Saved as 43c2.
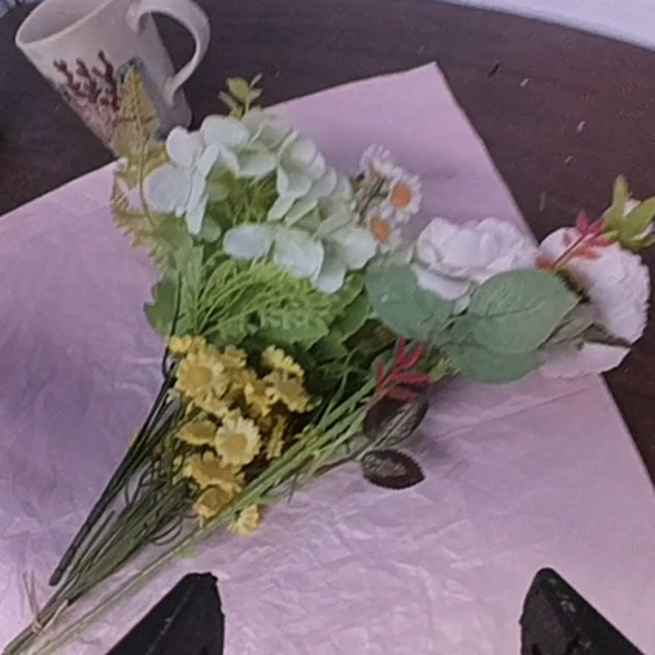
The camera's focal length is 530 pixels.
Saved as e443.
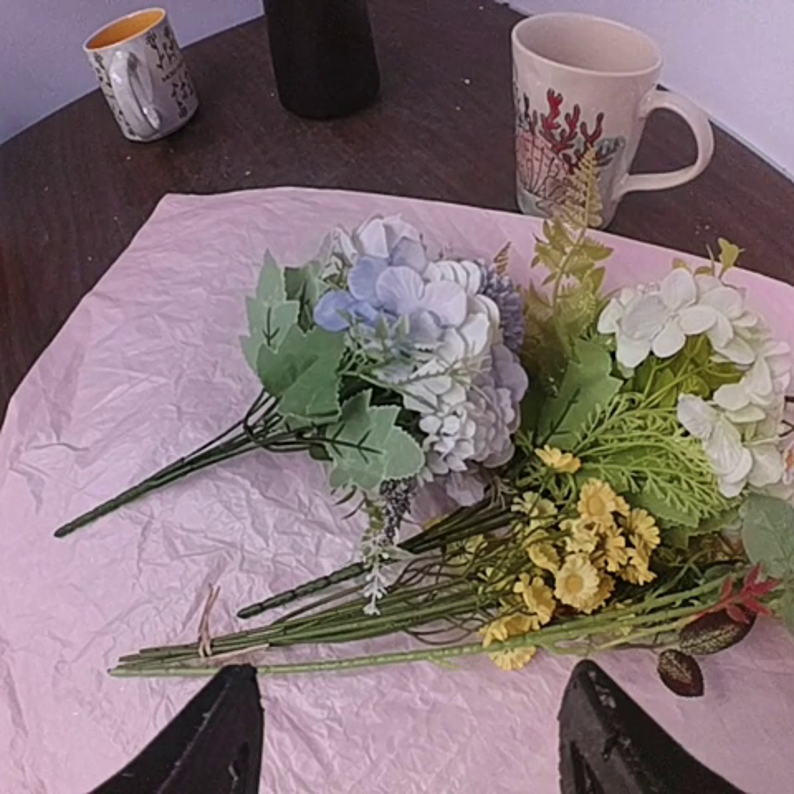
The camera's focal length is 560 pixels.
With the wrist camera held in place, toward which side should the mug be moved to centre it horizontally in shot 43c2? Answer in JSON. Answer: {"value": "right"}
